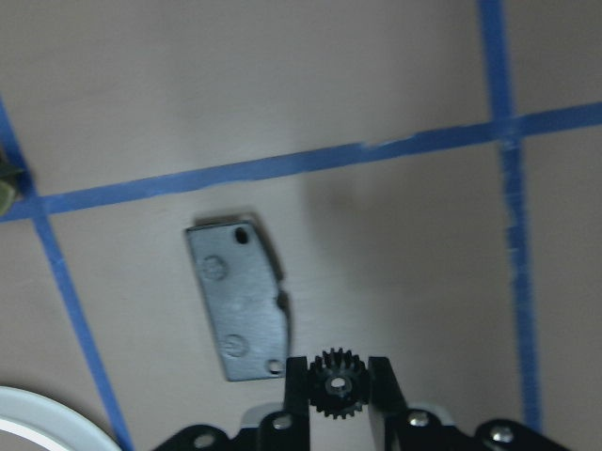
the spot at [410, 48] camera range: 19 centimeters.
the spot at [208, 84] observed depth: 20 centimeters.
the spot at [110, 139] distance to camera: 22 centimeters.
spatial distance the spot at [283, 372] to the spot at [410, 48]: 17 centimeters.
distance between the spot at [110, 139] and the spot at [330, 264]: 13 centimeters.
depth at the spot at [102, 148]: 22 centimeters.
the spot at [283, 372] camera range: 23 centimeters.
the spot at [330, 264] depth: 22 centimeters.
